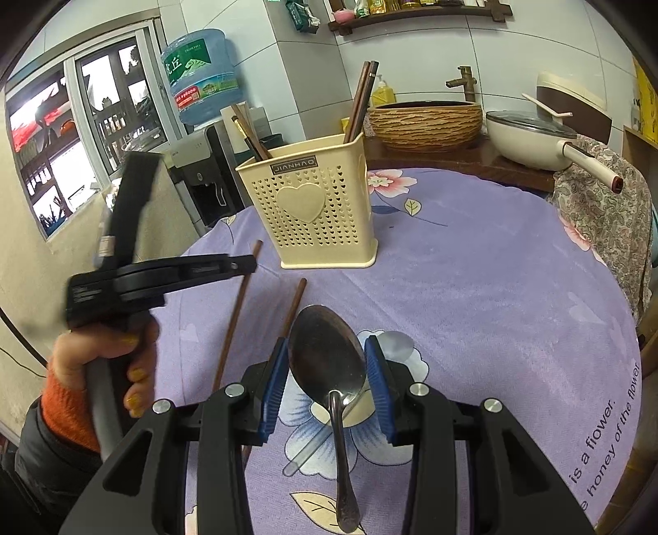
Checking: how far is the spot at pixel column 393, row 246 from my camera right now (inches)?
It's about 12.9in away.

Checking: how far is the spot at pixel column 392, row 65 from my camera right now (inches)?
It's about 29.5in away.

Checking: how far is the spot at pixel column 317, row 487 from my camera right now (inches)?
It's about 5.4in away.

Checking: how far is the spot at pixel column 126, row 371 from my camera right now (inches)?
It's about 4.6in away.

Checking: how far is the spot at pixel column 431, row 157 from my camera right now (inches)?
It's about 23.3in away.

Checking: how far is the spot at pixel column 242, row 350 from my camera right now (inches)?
It's about 10.1in away.

